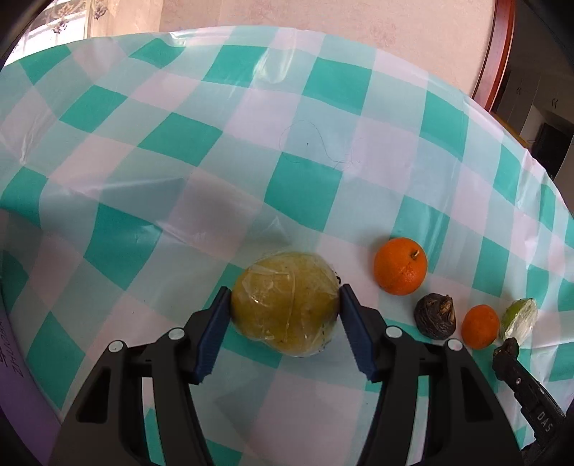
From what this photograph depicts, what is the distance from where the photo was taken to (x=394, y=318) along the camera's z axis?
14.5cm

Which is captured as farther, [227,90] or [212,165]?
[227,90]

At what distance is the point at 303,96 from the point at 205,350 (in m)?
0.20

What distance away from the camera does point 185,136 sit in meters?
0.16

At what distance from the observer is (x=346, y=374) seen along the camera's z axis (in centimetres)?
11.4

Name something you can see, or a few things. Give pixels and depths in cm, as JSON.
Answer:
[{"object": "teal-and-white checked tablecloth", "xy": [305, 179], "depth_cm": 18.4}]

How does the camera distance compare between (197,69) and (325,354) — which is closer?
(325,354)

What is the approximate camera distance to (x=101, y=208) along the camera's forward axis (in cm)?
11.7

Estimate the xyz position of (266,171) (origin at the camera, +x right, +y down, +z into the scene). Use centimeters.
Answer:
(-1.7, -5.5, 18.4)

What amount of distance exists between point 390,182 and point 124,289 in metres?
0.23

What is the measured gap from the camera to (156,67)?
0.16m

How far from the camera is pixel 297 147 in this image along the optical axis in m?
0.18

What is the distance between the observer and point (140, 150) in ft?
0.44

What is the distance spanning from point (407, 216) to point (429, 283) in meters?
0.07

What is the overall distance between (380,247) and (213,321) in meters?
0.15

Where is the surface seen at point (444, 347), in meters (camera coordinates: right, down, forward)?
(0.061, 0.043, 0.060)

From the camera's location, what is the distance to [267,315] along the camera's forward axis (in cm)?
9.8
